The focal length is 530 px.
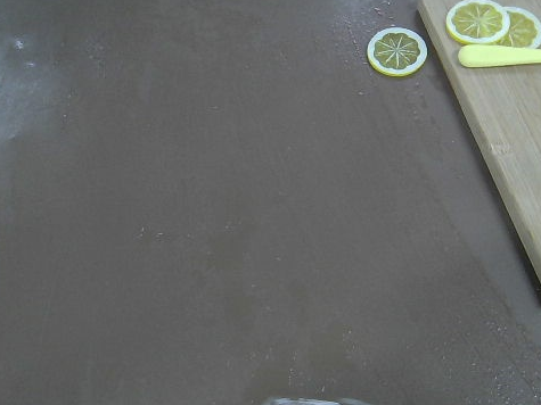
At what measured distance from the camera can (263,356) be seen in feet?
1.371

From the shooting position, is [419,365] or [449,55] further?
[449,55]

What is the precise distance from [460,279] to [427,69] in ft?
0.696

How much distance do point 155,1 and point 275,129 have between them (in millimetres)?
204

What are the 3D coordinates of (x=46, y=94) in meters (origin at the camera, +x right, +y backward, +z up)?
(-0.222, -0.530, 0.106)

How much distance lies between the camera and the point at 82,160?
0.498 m

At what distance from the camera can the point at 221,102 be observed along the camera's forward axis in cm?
51.7

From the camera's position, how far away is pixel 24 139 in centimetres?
51.0

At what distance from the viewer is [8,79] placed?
54.0 cm

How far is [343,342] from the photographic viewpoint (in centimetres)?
41.9

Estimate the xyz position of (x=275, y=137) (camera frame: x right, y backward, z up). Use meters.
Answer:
(0.004, -0.499, 0.062)

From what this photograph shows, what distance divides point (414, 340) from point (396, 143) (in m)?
0.181

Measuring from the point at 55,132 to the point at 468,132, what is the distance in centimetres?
39.2

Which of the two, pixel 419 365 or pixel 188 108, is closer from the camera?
pixel 419 365

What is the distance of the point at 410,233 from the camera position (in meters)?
0.453

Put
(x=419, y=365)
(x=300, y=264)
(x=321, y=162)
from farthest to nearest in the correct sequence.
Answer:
(x=321, y=162), (x=300, y=264), (x=419, y=365)

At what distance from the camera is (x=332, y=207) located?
0.467m

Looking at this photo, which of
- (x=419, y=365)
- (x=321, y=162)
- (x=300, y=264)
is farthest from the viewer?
(x=321, y=162)

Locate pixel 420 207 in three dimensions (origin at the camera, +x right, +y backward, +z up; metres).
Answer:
(0.133, -0.463, -0.005)

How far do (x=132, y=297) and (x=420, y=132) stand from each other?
299mm

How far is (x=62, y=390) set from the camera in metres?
0.415

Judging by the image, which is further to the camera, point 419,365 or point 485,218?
point 485,218

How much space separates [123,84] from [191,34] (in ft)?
0.290
